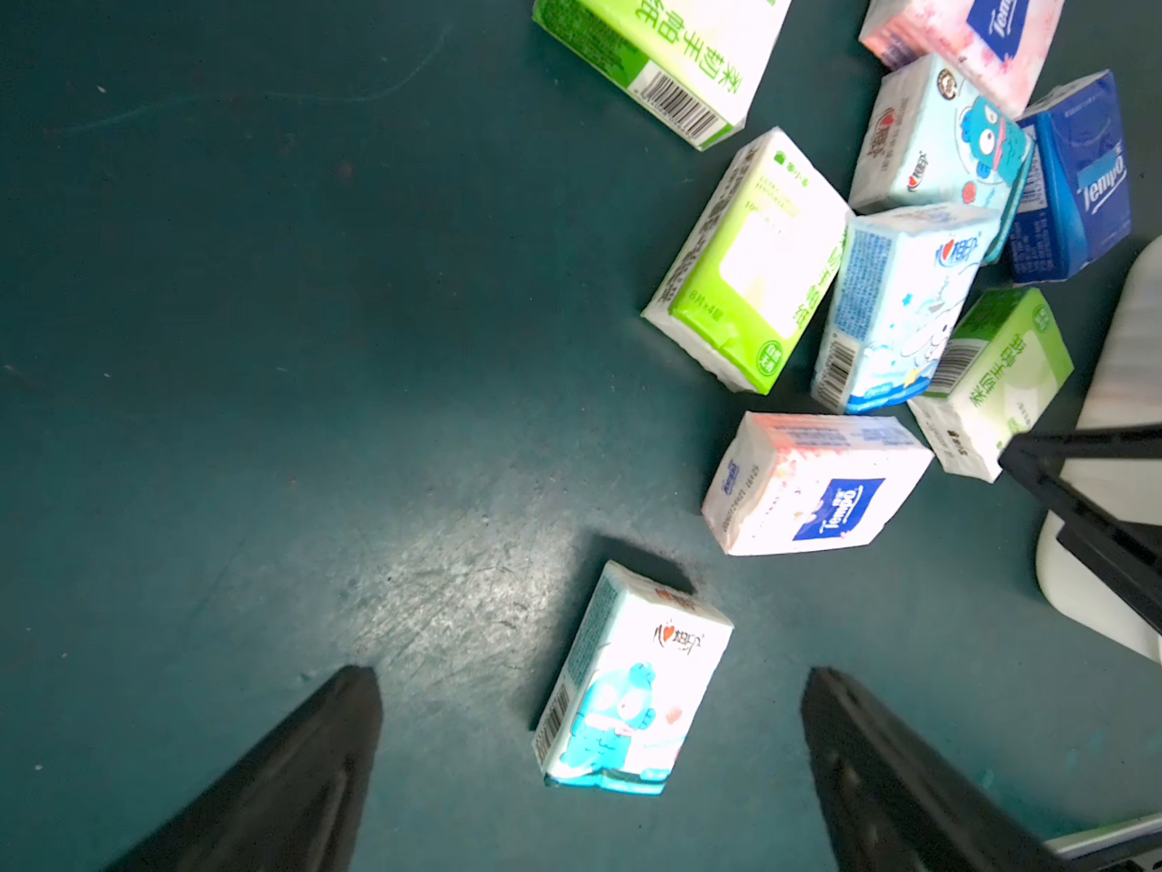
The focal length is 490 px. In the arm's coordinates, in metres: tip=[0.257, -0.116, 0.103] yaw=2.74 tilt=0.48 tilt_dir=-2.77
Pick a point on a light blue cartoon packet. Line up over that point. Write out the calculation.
Light blue cartoon packet: pixel (651, 637)
Going straight down, the gripper lands at: (509, 536)
Offset right in the image: about 0.046 m
Offset up in the image: about -0.032 m
Image right, in the arm's axes = (cos(yaw), sin(yaw)) = (cos(2.74), sin(2.74)) = (-0.920, 0.391)
Image up, in the arm's axes = (-sin(yaw), cos(yaw)) = (-0.391, -0.920)
Move = offset right * image right + offset up * image up = 0.046 * (-0.920, 0.391) + (-0.032) * (-0.391, -0.920) = (-0.030, 0.047) m
Target = tip + move = (0.257, -0.116) + (-0.030, 0.047) = (0.227, -0.069) m
Length of the move = sqrt((-0.030)^2 + 0.047^2) = 0.056 m
Lined up before the move (within 0.02 m)? 0.056 >= 0.02, so no
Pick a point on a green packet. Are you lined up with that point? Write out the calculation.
Green packet: pixel (748, 280)
Going straight down, the gripper lands at: (509, 536)
Offset right in the image: about 0.080 m
Offset up in the image: about 0.086 m
Image right, in the arm's axes = (cos(yaw), sin(yaw)) = (cos(2.74), sin(2.74)) = (-0.920, 0.391)
Image up, in the arm's axes = (-sin(yaw), cos(yaw)) = (-0.391, -0.920)
Move = offset right * image right + offset up * image up = 0.080 * (-0.920, 0.391) + 0.086 * (-0.391, -0.920) = (-0.107, -0.048) m
Target = tip + move = (0.257, -0.116) + (-0.107, -0.048) = (0.150, -0.164) m
Length of the move = sqrt((-0.107)^2 + (-0.048)^2) = 0.117 m
Lined up (within 0.02 m)? 0.117 >= 0.02, so no
